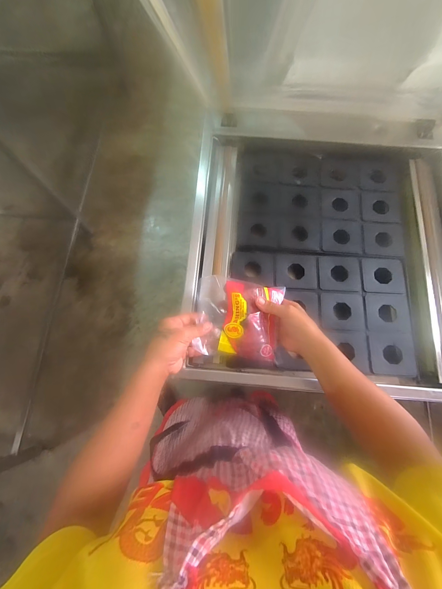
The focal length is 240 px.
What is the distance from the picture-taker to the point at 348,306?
19.53 inches

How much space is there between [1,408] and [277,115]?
1.699m

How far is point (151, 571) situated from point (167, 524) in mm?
29

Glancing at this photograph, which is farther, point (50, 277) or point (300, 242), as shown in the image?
point (50, 277)

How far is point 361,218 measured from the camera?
1.850 feet

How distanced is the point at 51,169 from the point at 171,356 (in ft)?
6.908

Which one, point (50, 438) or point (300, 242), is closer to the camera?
point (300, 242)

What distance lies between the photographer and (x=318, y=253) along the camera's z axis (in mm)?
532

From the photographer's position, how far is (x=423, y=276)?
51.2 centimetres

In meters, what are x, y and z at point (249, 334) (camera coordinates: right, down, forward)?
(0.046, 0.069, 0.393)

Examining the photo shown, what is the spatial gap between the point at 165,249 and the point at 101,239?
14.95 inches

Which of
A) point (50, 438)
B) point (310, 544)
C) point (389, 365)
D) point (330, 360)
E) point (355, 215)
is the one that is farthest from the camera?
point (50, 438)

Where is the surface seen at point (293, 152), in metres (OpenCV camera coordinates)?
(0.183, -0.354, 0.629)

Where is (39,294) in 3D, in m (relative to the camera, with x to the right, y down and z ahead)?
(-1.069, 0.008, 1.416)

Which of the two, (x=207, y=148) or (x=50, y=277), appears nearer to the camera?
(x=207, y=148)

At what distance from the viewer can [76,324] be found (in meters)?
1.267

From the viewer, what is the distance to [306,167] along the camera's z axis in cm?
61.0

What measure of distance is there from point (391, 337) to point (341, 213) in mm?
296

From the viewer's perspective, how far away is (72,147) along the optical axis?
189.0 cm

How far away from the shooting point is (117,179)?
1649 millimetres

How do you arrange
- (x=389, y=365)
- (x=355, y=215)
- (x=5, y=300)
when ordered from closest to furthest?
(x=389, y=365) → (x=355, y=215) → (x=5, y=300)

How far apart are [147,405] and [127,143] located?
213.4cm

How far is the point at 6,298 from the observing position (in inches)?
55.02
